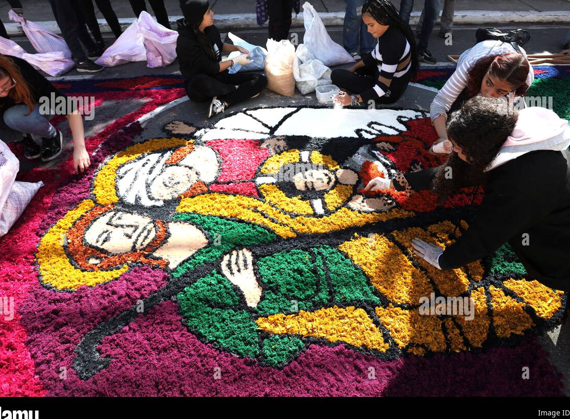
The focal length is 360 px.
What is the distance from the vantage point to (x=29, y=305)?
6.88 feet

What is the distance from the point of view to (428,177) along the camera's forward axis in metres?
2.48

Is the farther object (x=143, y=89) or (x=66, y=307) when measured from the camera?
(x=143, y=89)

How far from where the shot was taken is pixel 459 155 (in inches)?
69.0

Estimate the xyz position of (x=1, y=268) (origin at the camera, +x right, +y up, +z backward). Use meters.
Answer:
(-1.75, -0.36, -2.28)

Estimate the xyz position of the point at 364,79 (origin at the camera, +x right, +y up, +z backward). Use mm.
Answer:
(819, 1338, -3617)

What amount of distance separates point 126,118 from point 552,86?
179 inches

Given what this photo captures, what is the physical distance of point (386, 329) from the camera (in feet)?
6.42

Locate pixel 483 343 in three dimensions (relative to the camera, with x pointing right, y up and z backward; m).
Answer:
(1.05, -0.70, -1.89)

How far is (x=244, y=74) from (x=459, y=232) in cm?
271

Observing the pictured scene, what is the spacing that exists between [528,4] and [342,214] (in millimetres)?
6501

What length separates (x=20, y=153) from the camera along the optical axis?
3.16 m

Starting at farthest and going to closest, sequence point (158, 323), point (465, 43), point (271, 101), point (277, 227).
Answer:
1. point (465, 43)
2. point (271, 101)
3. point (277, 227)
4. point (158, 323)

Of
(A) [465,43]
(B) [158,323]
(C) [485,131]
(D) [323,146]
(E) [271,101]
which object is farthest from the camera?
(A) [465,43]

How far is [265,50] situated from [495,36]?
103 inches

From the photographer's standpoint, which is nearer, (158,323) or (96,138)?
(158,323)

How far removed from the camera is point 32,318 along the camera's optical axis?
6.70 feet

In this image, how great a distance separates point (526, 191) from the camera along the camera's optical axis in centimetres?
153

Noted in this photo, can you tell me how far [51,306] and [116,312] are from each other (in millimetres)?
385

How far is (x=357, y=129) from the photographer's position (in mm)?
3296

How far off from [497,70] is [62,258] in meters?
3.05

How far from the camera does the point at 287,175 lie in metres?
2.84
